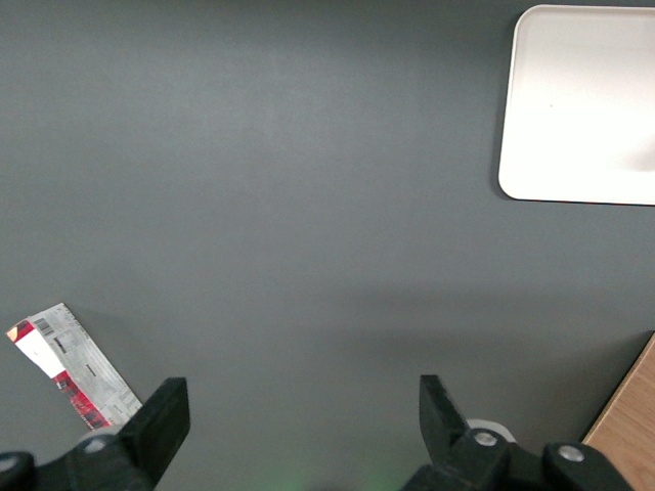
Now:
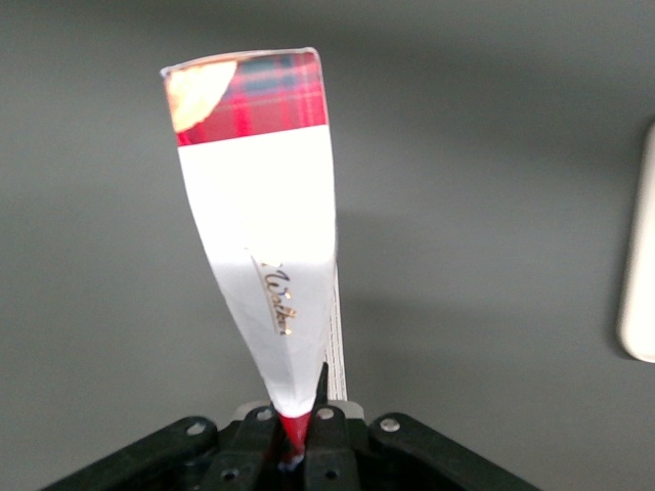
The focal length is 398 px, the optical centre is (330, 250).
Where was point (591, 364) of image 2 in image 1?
[479, 205]
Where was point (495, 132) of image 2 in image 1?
[395, 39]
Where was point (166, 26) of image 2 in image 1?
out of view
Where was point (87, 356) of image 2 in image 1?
[139, 218]
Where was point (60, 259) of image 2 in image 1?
[116, 157]
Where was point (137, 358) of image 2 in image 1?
[170, 218]
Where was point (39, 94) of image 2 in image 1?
[89, 49]
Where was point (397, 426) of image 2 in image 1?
on the gripper
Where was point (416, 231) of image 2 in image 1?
[343, 117]
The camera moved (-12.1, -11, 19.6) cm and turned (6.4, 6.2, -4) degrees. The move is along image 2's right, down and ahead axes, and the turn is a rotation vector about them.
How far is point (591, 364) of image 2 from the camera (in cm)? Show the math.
Same point in image 1: (479, 205)
Lens distortion: small
Corrected for the turn = (479, 205) rotated by (-6.4, -6.2, 4) degrees = (432, 259)
Shift in x = 432 − 591 = -159 px
Pixels from centre = 432 − 330 = 102 px
Depth = (focal length × move right − pixels from centre × move ahead) ÷ shift = (398 × (-12.1) − 102 × 19.6) ÷ (-159) = (-4815.8 − 1999.2) ÷ (-159) = -6815 ÷ (-159) = 42.9 cm
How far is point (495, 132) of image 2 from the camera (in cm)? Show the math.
Same point in image 1: (395, 39)
Lens distortion: small
Corrected for the turn = (395, 39) rotated by (-6.4, -6.2, 4) degrees = (361, 98)
Shift in x = 361 − 495 = -134 px
Pixels from centre = 361 − 330 = 31 px
Depth = (focal length × move right − pixels from centre × move ahead) ÷ shift = (398 × (-12.1) − 31 × 19.6) ÷ (-134) = (-4815.8 − 607.6) ÷ (-134) = -5423.4 ÷ (-134) = 40.5 cm
